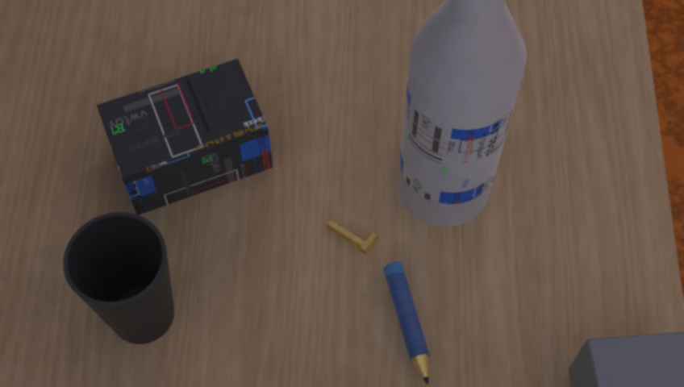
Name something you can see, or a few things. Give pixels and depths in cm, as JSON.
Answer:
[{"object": "box", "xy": [187, 135], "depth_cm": 76.9}, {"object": "hex key", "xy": [352, 237], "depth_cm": 79.3}]

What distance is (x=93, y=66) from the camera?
878mm

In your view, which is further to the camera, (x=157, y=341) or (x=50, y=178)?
(x=50, y=178)

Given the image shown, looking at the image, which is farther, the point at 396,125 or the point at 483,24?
the point at 396,125

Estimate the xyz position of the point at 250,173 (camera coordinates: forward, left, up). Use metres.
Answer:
(0.824, 0.075, 0.016)

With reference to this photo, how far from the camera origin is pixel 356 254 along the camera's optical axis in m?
0.795

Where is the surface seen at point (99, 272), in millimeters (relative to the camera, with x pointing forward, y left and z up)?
(730, 177, -57)

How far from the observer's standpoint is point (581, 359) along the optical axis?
0.709m

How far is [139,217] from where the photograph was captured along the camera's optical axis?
692 mm

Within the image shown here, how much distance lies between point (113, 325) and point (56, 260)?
110mm

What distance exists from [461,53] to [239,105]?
0.224 meters

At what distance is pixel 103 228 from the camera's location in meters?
0.700

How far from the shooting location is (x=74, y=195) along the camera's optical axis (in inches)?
32.25

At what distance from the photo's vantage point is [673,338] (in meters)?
0.688

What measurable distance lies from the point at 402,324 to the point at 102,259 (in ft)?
0.743

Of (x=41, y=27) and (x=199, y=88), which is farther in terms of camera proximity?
(x=41, y=27)

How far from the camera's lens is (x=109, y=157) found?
32.90 inches

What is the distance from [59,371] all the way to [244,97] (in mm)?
251
